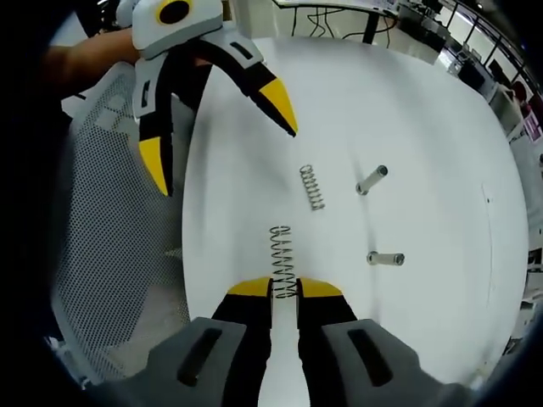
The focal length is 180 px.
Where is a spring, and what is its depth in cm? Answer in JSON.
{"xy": [306, 171], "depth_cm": 21.2}
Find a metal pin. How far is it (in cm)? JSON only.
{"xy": [362, 186], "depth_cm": 19.5}
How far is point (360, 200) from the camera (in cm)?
20.3
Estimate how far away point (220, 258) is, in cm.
19.1
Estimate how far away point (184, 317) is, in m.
0.192
